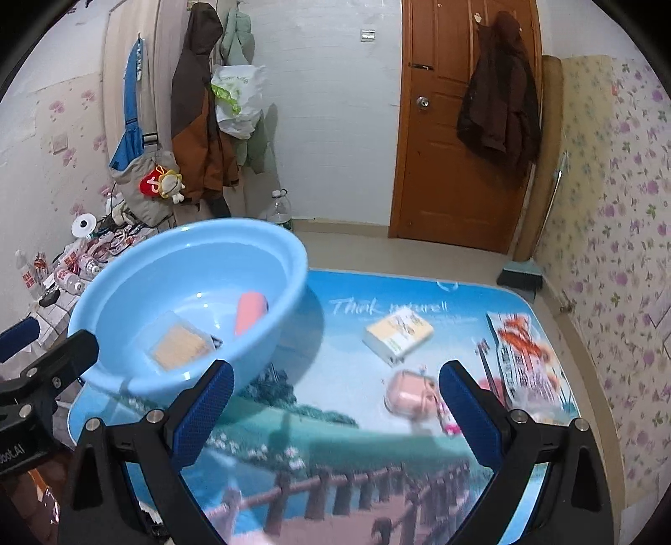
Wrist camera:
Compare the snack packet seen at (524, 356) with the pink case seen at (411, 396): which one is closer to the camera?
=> the pink case
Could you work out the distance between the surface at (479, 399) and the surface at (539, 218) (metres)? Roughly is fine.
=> 1.64 metres
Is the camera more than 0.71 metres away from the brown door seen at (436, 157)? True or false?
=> true
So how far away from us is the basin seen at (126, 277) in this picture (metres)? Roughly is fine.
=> 0.24 metres
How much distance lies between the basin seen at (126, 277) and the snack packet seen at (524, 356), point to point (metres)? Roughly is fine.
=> 0.49 metres
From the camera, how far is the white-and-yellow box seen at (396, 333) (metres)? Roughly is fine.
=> 0.25 metres
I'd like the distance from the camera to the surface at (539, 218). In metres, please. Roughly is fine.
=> 1.14 metres
